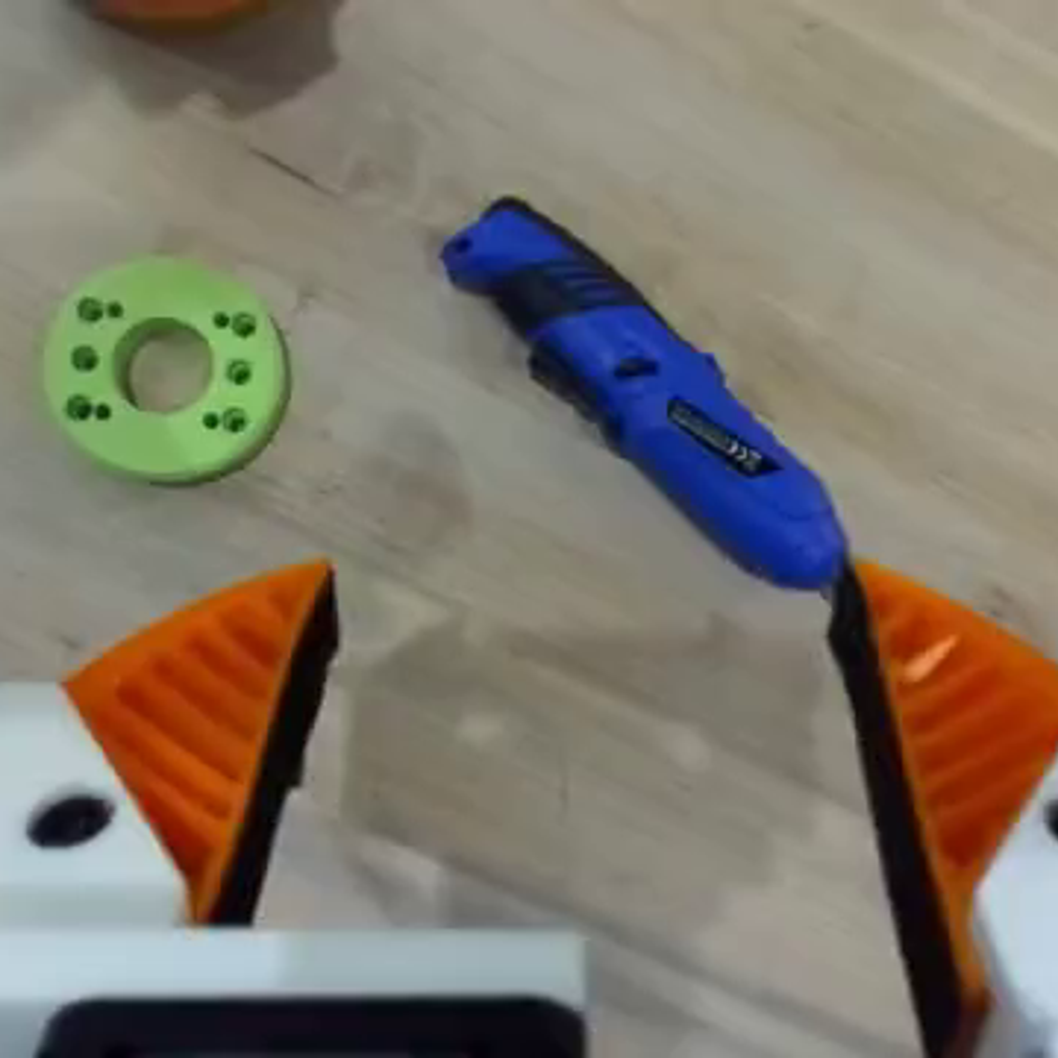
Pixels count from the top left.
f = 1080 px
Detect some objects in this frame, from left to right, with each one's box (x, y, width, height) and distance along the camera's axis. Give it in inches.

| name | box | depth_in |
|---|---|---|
| green plastic ring | [44, 259, 247, 226] | 16.1 |
| blue utility knife | [444, 197, 402, 394] | 16.6 |

